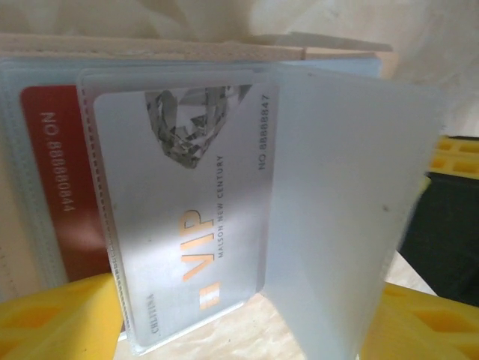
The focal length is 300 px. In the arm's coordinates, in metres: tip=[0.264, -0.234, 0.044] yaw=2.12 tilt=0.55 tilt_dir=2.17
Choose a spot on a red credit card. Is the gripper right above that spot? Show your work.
Red credit card: at (49, 180)
Where the gripper would land: (207, 253)
Error right in the image ~ -0.043 m
Error up in the image ~ 0.038 m
Image right, in the arm's axes = (cos(yaw), sin(yaw)) = (cos(2.12), sin(2.12)) = (-0.522, 0.853)
Image up, in the arm's axes = (-sin(yaw), cos(yaw)) = (-0.853, -0.522)
Move = error right * image right + error up * image up = -0.043 * (-0.522, 0.853) + 0.038 * (-0.853, -0.522) = (-0.010, -0.057) m
New position = tip + move = (0.264, -0.234) + (-0.010, -0.057) = (0.254, -0.291) m
Distance to move = sqrt((-0.010)**2 + (-0.057)**2) = 0.058 m
Lined up (within 0.02 m)? 0.058 >= 0.02, so no
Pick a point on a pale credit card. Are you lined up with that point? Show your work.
Pale credit card: at (187, 202)
Where the gripper would land: (207, 253)
Error right in the image ~ -0.006 m
Error up in the image ~ 0.023 m
Image right, in the arm's axes = (cos(yaw), sin(yaw)) = (cos(2.12), sin(2.12)) = (-0.522, 0.853)
Image up, in the arm's axes = (-sin(yaw), cos(yaw)) = (-0.853, -0.522)
Move = error right * image right + error up * image up = -0.006 * (-0.522, 0.853) + 0.023 * (-0.853, -0.522) = (-0.016, -0.017) m
New position = tip + move = (0.264, -0.234) + (-0.016, -0.017) = (0.248, -0.251) m
Distance to move = sqrt((-0.016)**2 + (-0.017)**2) = 0.023 m
Lined up (within 0.02 m)? 0.023 >= 0.02, so no
